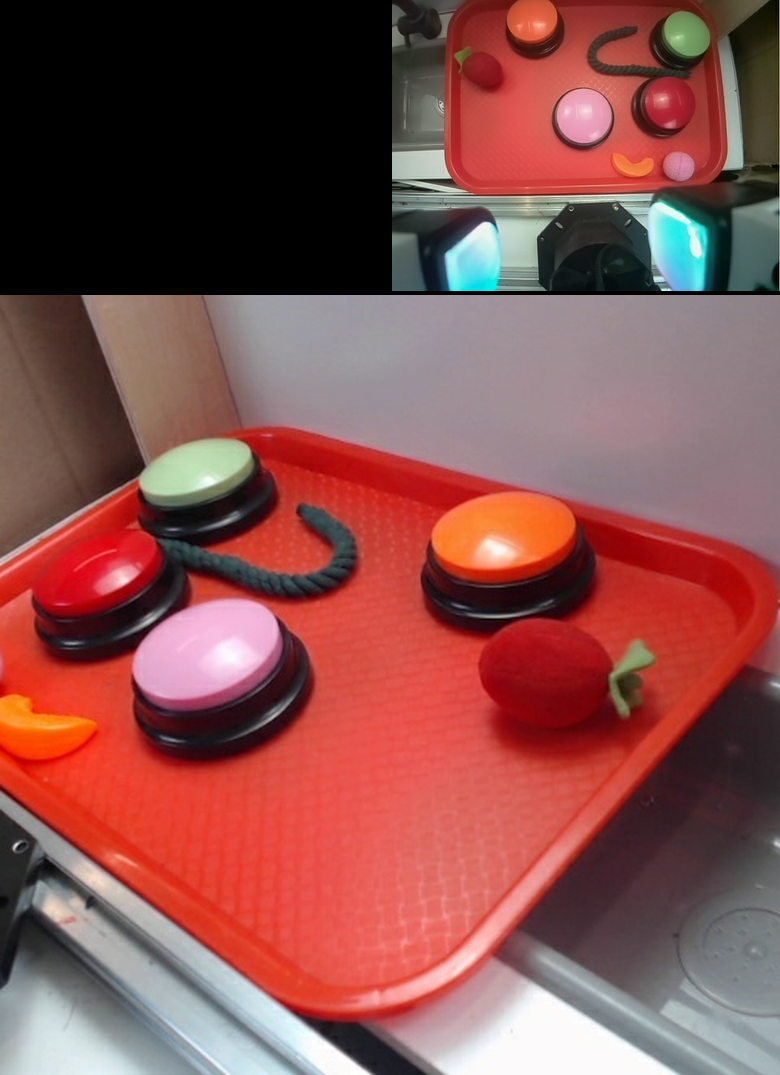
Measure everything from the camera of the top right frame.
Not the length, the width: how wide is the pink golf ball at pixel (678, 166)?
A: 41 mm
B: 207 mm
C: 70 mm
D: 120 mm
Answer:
A
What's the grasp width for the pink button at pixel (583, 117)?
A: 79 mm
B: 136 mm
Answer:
A
